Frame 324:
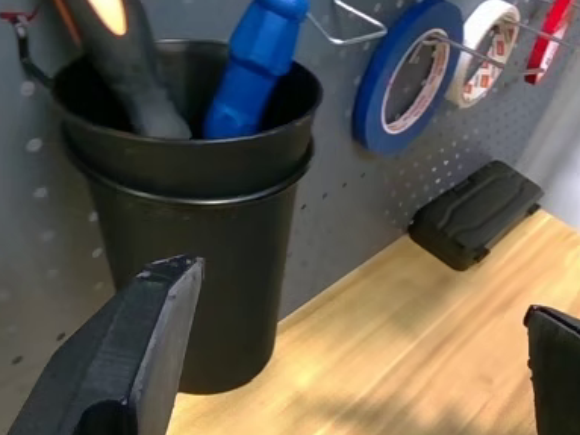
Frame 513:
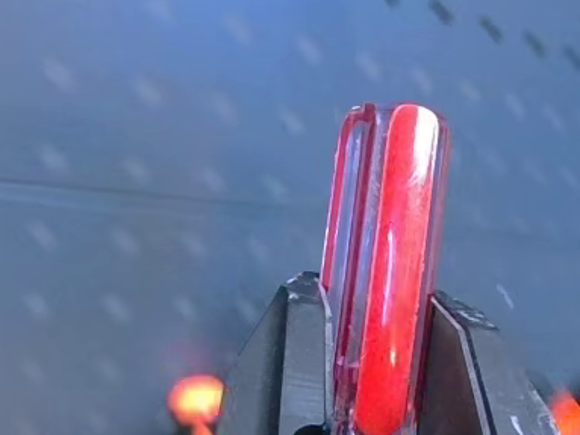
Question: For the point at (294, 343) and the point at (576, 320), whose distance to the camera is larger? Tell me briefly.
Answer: That would be the point at (576, 320).

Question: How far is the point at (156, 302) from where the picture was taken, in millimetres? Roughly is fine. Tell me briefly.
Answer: Maybe 207 mm.

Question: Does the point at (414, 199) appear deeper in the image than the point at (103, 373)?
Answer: No

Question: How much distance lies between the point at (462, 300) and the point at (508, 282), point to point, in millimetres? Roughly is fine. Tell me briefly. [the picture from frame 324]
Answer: Around 70 mm.

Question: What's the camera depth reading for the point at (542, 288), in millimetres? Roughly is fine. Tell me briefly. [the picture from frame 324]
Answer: About 637 mm.

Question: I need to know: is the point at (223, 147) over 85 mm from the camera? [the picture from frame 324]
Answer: Yes

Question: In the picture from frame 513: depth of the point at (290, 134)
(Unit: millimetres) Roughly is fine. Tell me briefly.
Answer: I'd say 208 mm.

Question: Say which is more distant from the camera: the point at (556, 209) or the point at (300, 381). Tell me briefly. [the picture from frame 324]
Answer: The point at (556, 209) sits farther back.

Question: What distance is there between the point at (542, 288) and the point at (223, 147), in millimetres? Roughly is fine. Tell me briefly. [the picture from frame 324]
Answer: It's about 560 mm.

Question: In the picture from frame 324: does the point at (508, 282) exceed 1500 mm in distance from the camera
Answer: No

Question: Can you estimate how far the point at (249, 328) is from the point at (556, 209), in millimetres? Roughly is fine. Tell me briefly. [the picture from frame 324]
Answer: Around 949 mm, point to point.

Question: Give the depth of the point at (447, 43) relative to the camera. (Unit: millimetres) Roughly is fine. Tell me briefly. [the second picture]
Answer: Roughly 221 mm.

